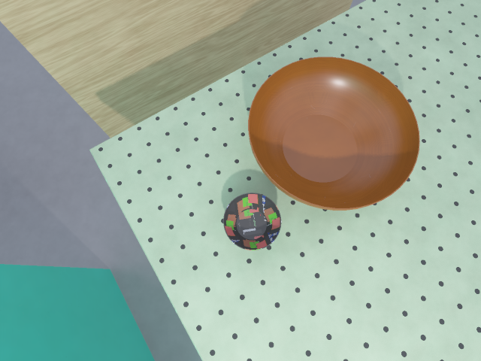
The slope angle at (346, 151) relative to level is 0 degrees.
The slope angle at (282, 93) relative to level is 47 degrees.
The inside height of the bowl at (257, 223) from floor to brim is 0.030 metres.
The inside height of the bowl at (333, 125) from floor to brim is 0.074 metres.
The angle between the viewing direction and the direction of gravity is 18 degrees.
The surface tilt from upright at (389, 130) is 42 degrees.
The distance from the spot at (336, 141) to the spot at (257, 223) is 0.200 metres.
